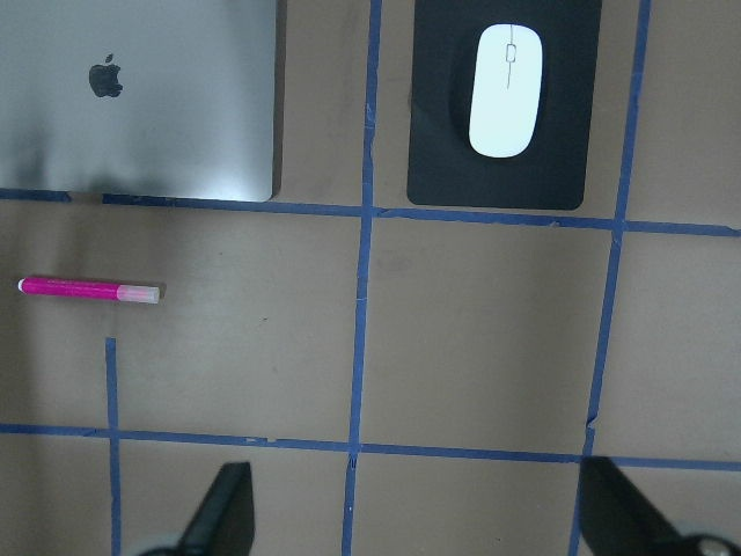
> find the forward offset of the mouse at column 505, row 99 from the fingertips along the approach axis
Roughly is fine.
Along where the gripper points, the separation between its tips and the mouse at column 505, row 99 is 13 in.
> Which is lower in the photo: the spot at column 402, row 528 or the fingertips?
The spot at column 402, row 528 is lower in the photo.
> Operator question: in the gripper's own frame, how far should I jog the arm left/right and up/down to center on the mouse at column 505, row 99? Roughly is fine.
To center the mouse at column 505, row 99 on the tool axis, the gripper moves 4 in to the right and 7 in up.
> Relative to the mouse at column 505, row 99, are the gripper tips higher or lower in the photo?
In the photo, the gripper tips appear lower than the mouse at column 505, row 99.
